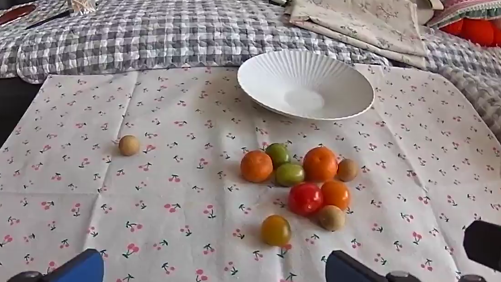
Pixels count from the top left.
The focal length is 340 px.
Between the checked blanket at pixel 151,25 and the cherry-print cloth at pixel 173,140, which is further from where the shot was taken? checked blanket
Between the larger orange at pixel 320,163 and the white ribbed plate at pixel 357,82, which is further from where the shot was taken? white ribbed plate
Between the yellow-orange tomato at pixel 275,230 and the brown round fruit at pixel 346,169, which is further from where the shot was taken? brown round fruit
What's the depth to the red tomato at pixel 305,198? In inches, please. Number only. 13.7
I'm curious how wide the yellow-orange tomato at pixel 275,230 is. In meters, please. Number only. 0.030
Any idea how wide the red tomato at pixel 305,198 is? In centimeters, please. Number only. 3.9
